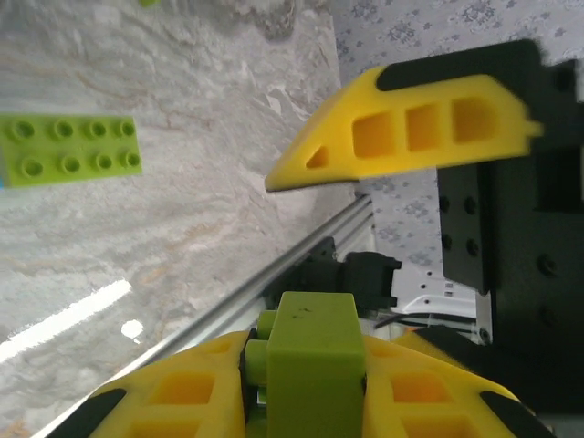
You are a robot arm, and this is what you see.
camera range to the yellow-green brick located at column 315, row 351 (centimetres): 7.0
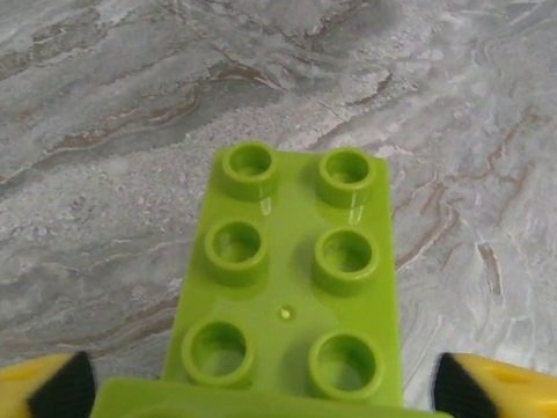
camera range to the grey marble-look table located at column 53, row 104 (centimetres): 25.4
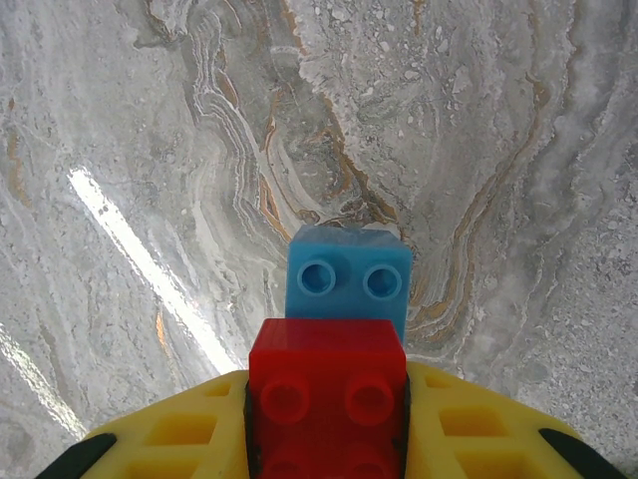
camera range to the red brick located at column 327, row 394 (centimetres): 7.7
